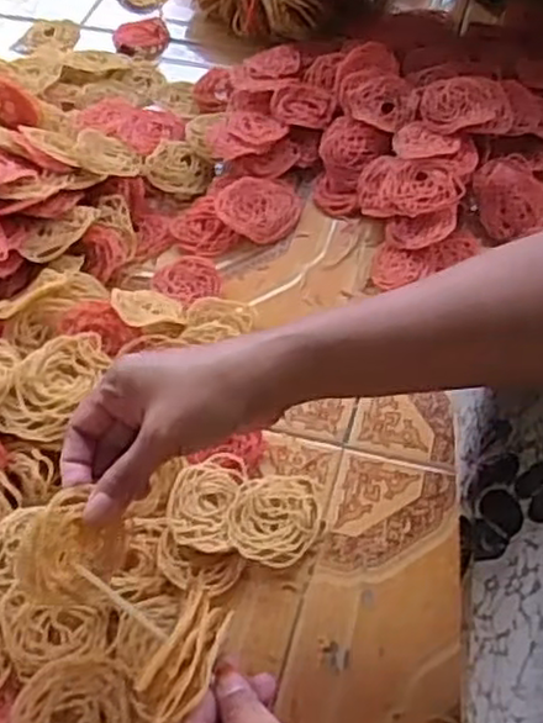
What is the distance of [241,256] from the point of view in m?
0.691

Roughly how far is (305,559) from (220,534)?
0.186 feet

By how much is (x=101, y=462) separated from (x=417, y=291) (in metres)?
0.202

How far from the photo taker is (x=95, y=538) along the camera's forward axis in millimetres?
480

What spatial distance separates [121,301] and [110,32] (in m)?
0.387

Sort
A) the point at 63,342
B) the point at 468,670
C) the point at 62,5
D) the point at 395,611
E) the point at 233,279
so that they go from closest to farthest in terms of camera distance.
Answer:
the point at 468,670, the point at 395,611, the point at 63,342, the point at 233,279, the point at 62,5

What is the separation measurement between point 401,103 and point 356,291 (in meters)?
0.180

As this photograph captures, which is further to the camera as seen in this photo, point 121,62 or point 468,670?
point 121,62

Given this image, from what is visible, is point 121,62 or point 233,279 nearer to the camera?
point 233,279

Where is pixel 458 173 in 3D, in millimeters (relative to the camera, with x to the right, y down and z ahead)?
(152, -153, 656)

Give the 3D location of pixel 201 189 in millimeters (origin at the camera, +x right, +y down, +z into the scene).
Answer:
(-62, -153, 735)

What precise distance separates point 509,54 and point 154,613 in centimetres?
56.4

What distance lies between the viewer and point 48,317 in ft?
2.069

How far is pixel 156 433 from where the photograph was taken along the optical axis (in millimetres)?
459

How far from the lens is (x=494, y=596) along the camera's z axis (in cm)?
45.8

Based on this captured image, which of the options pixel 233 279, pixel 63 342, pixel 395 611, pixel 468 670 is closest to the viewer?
pixel 468 670

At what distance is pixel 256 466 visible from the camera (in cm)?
59.8

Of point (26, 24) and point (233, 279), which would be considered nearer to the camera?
point (233, 279)

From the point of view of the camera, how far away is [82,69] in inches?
32.19

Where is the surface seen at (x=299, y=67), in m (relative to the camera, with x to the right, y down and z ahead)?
(0.025, -0.280, 0.769)

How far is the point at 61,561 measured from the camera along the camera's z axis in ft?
1.549

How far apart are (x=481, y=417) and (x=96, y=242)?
0.352 m

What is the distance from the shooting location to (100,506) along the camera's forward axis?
1.564 ft
